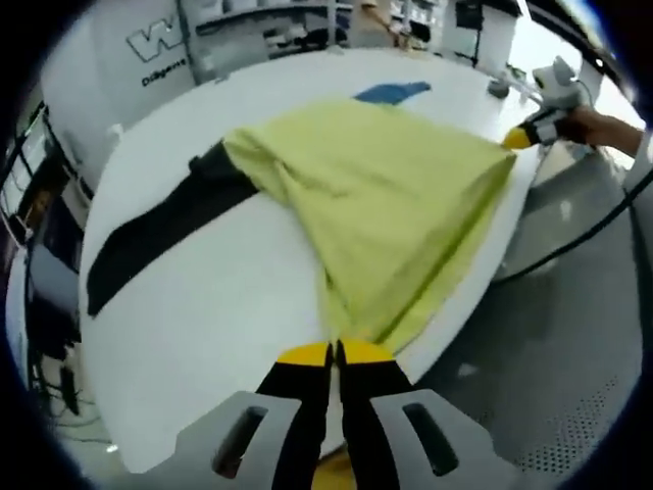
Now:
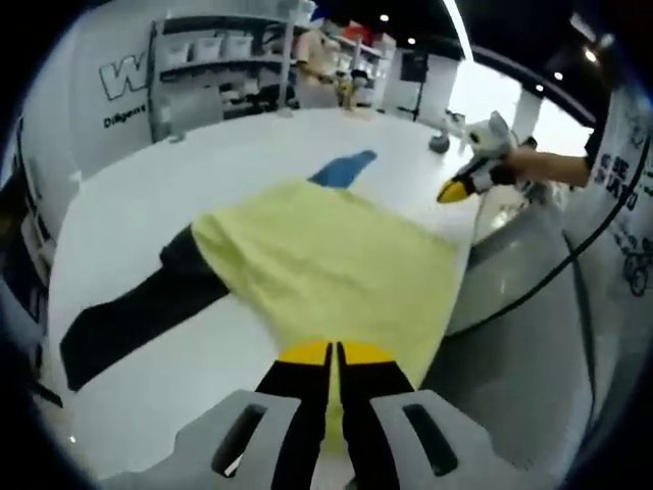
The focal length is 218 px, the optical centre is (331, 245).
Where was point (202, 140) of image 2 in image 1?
[247, 76]
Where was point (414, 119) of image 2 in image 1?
[473, 66]
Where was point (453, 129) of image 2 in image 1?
[514, 83]
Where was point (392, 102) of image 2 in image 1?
[449, 48]
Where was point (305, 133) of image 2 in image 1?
[355, 65]
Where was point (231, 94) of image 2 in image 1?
[276, 39]
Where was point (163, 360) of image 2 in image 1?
[179, 264]
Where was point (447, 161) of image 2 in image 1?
[507, 106]
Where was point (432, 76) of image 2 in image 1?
[488, 26]
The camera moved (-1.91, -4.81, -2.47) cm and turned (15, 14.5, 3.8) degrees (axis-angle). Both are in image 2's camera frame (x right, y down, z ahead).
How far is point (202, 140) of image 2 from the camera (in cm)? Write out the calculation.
Same point in image 1: (247, 76)
Lens distortion: too large to triangulate
Depth by eye ≈ 66.8 cm
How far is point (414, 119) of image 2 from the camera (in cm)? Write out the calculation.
Same point in image 1: (473, 66)
Lens distortion: too large to triangulate
Depth by eye ≈ 194.0 cm
